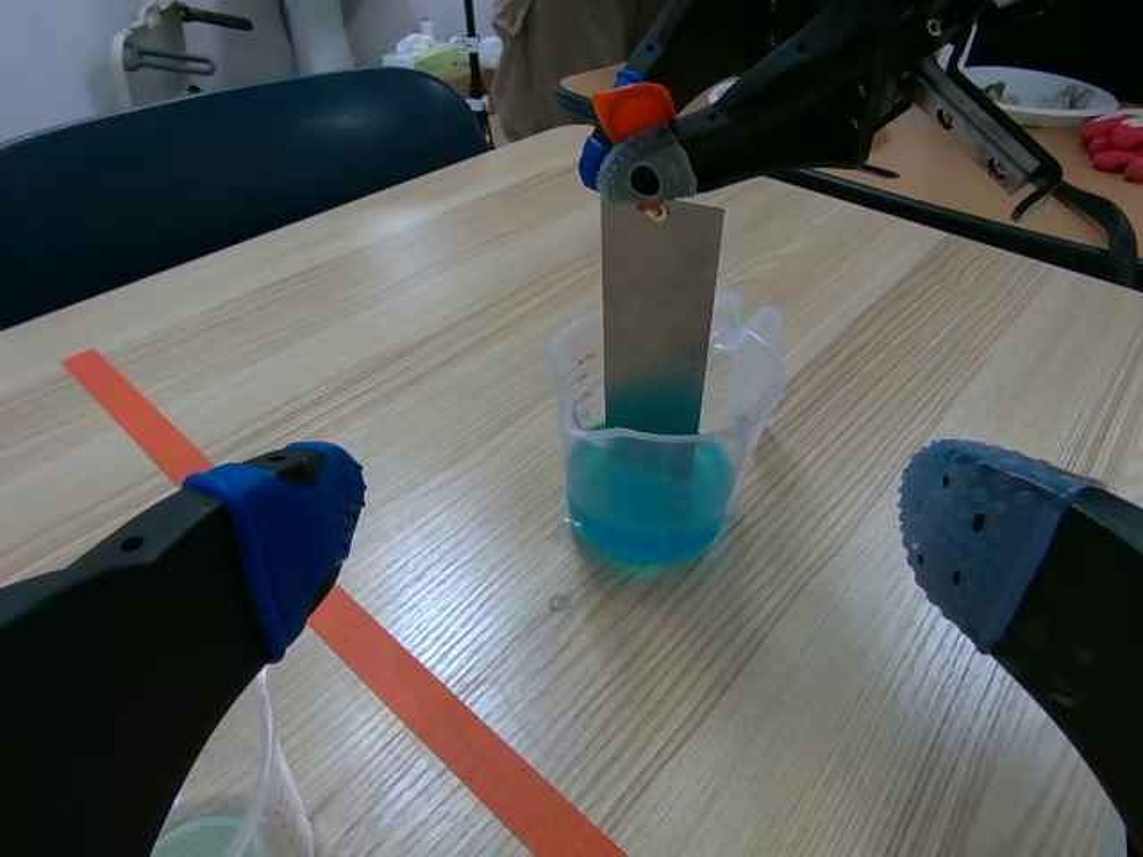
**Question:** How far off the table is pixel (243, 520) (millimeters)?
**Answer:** Its height is 185 millimeters.

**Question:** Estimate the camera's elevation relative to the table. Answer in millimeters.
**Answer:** The camera is at 249 millimeters.

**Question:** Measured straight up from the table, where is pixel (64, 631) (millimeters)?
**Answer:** It's 194 millimeters up.

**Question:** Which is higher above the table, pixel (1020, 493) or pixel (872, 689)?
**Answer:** It's pixel (1020, 493).

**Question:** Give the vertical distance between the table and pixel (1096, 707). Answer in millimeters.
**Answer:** It's 175 millimeters up.

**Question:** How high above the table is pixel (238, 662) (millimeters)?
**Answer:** Its height is 169 millimeters.

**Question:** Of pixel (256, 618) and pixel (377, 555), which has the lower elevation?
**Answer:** It's pixel (377, 555).

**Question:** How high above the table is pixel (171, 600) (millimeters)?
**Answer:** Its height is 185 millimeters.

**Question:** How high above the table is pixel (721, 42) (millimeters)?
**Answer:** It's 195 millimeters up.

